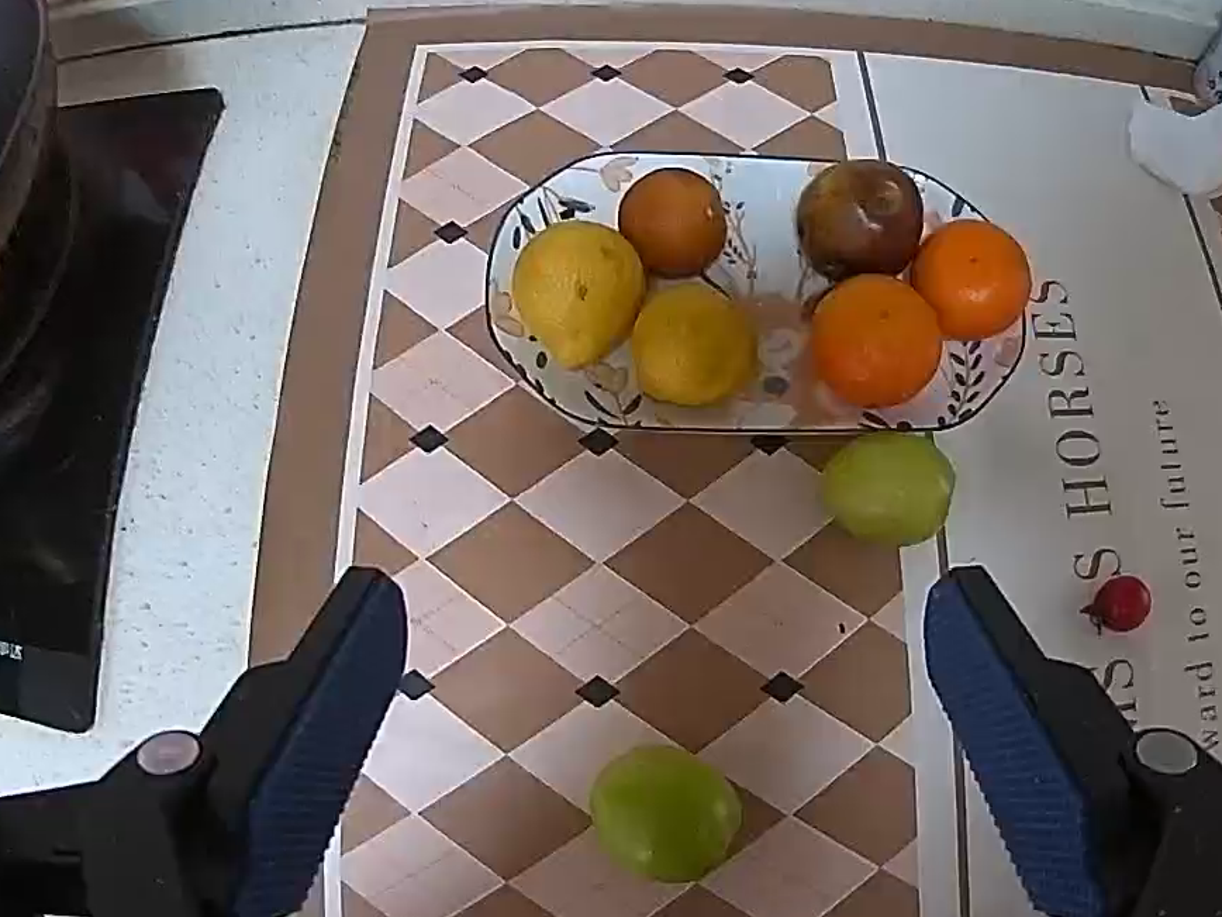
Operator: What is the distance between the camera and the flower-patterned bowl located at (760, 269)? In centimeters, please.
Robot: 45.1 cm
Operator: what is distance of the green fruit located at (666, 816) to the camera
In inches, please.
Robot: 11.6 in
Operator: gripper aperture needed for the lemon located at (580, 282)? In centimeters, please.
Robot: 5.9 cm
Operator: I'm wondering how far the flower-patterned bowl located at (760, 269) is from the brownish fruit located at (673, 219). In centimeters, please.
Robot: 6.8 cm
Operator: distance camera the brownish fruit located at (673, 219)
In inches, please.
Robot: 16.0 in
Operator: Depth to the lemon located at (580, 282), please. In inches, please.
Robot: 14.8 in
